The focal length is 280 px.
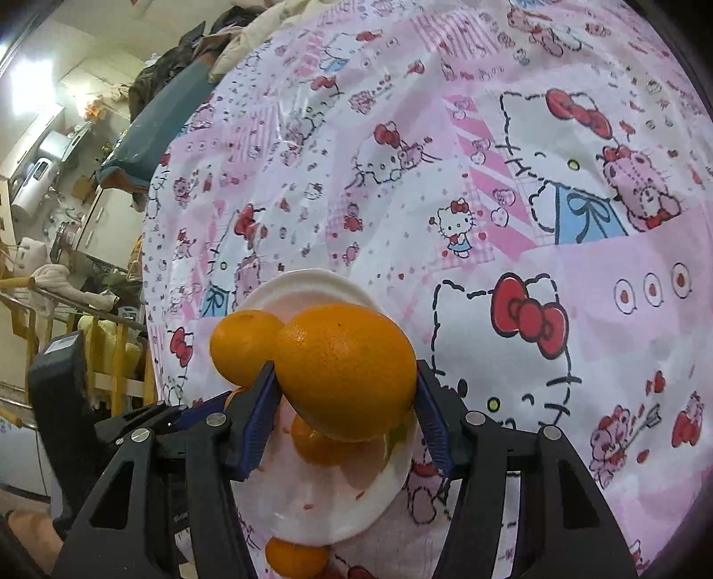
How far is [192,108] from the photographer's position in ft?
1.404

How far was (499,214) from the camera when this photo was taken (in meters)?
0.135

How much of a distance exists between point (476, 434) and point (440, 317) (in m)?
0.082

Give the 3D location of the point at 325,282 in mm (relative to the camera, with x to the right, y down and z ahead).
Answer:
(-13, -10, 181)

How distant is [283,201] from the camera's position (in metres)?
0.239

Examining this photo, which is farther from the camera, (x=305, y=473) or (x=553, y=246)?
(x=305, y=473)

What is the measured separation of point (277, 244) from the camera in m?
0.234

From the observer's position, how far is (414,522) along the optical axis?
111 mm

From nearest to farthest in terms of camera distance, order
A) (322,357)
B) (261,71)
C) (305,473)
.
(322,357), (305,473), (261,71)

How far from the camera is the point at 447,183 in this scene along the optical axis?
16.1 centimetres

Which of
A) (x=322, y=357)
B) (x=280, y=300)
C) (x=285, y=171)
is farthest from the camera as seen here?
(x=285, y=171)

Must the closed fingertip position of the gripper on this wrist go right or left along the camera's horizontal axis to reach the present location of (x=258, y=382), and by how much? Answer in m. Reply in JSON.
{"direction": "left", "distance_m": 0.033}

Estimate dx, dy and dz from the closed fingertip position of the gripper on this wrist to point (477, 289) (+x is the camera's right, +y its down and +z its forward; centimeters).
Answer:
(6.8, -4.0, 0.3)

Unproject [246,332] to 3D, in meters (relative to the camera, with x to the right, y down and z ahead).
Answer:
(-0.065, 0.024, 0.172)

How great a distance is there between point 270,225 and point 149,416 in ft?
0.659

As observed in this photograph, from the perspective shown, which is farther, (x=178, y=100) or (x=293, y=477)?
(x=178, y=100)

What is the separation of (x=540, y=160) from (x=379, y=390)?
0.166m

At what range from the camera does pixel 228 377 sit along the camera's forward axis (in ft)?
0.584

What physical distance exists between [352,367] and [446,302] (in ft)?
0.249

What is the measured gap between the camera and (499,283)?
0.412ft

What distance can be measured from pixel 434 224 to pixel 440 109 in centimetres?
11.8

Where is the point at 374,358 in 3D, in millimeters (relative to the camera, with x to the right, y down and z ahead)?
(10, 21, 93)

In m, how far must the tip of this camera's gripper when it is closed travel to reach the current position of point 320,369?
0.041

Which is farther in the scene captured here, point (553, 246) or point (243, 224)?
point (243, 224)

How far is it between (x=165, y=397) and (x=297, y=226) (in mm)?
264

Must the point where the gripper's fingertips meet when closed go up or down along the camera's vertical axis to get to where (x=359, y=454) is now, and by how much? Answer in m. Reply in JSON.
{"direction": "down", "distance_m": 0.058}

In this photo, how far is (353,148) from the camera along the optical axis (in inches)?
8.12
